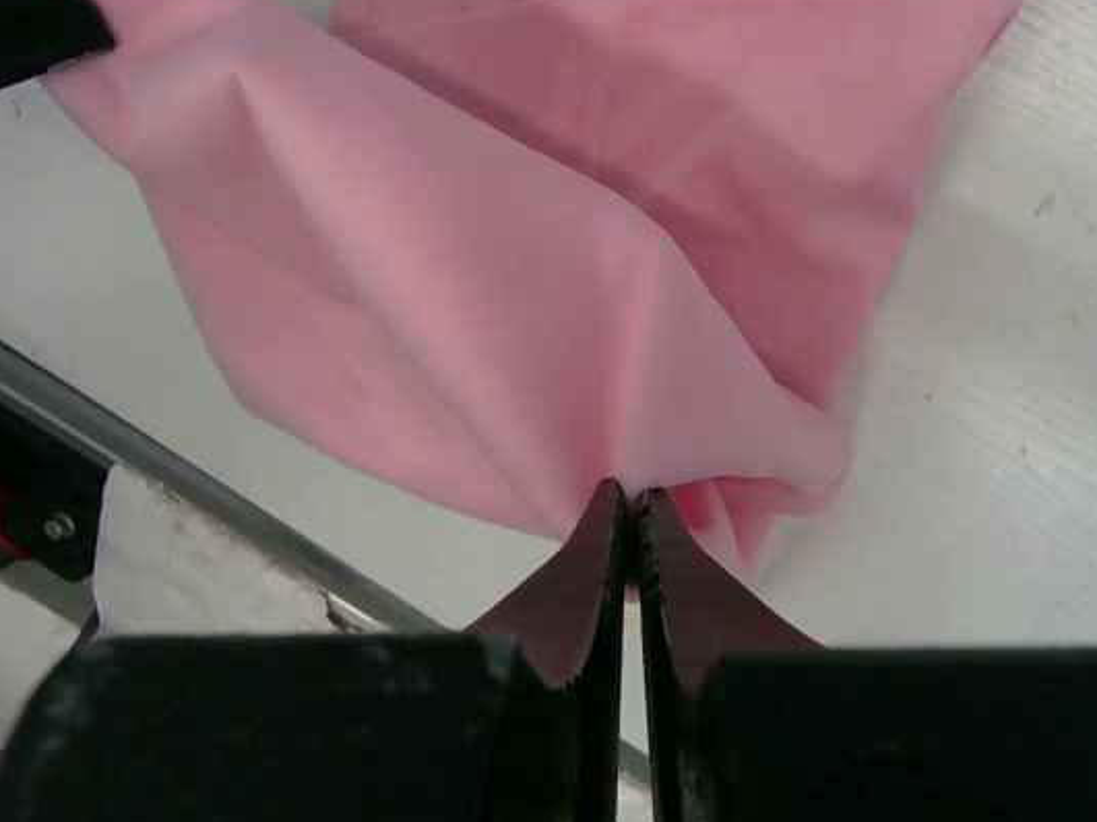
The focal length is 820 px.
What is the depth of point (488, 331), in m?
0.168
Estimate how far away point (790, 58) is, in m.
0.238
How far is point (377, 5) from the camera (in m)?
0.276
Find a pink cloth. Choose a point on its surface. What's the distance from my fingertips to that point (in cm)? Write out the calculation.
Where the fingertips would meet: pixel (634, 480), depth ≈ 14.9 cm
Pink cloth: pixel (523, 240), depth ≈ 17.7 cm
Ahead = object depth - fingertip depth = 17.7 - 14.9 = 2.8 cm
Right of the fingertips ≈ -2.4 cm
Down from the fingertips ≈ -4.9 cm
Distance = sqrt(ahead^2 + right^2 + down^2) = sqrt(2.8^2 + (-2.4)^2 + (-4.9)^2) = 6.1 cm
